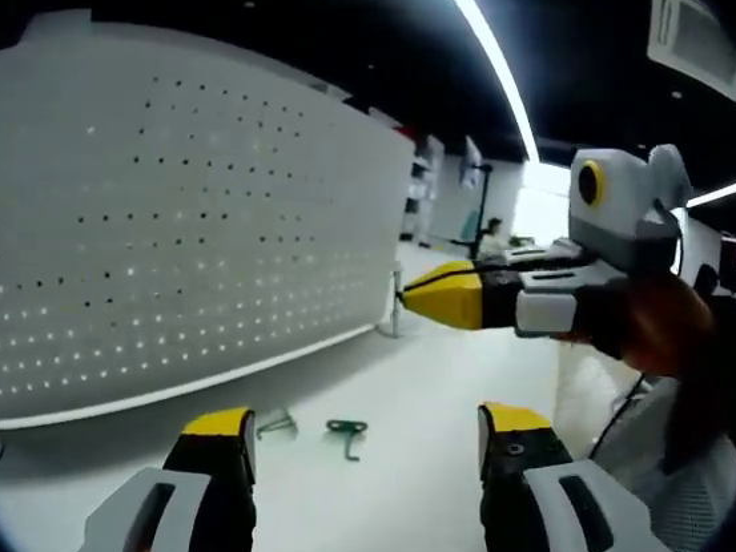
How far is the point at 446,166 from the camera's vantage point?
15.105 feet

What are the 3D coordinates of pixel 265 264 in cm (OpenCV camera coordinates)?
(-12.2, -1.4, 32.3)

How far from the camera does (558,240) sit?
0.568ft

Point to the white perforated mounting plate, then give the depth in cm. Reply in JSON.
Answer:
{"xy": [172, 218], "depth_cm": 21.8}

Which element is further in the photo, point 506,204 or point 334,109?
point 506,204

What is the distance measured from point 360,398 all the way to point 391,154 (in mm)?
385

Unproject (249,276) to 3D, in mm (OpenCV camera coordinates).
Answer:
(-137, 0, 309)

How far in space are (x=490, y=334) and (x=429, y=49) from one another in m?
3.25

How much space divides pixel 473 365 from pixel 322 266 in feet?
1.03

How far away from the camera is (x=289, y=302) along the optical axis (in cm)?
37.0

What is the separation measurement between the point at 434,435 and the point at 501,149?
5.45 metres

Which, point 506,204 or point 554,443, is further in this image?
point 506,204

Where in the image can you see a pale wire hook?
[277, 419]

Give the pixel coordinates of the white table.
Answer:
(371, 526)

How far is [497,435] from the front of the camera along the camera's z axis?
0.262 ft

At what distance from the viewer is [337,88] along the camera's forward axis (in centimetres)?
294.9

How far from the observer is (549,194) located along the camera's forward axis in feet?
13.78

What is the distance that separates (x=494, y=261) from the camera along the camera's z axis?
6.58 inches

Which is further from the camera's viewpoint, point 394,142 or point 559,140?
point 559,140

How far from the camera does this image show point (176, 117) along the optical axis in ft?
0.61
